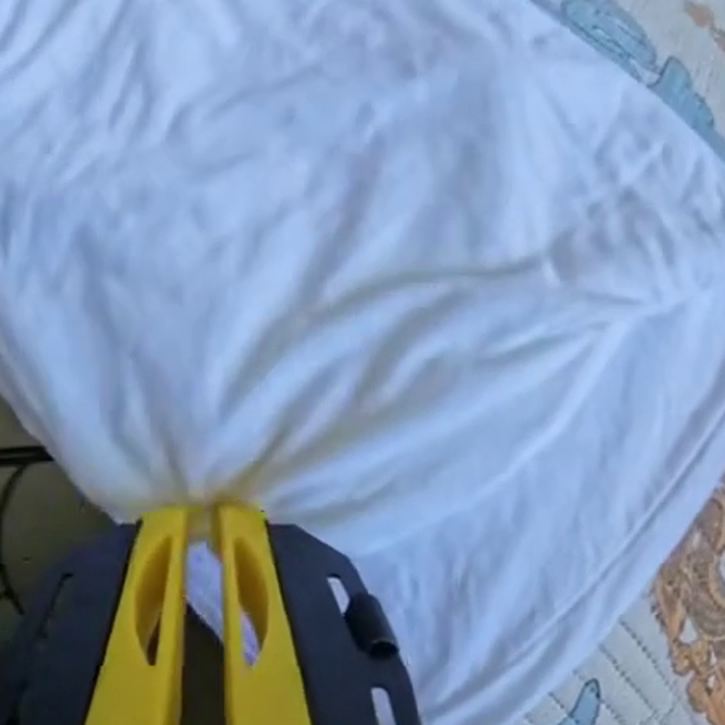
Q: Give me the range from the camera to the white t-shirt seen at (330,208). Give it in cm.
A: 16
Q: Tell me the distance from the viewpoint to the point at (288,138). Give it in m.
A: 0.17
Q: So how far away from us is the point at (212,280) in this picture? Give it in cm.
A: 15
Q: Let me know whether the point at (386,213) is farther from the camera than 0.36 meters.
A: No.
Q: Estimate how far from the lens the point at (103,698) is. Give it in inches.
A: 2
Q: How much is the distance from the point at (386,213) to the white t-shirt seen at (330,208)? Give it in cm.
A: 2
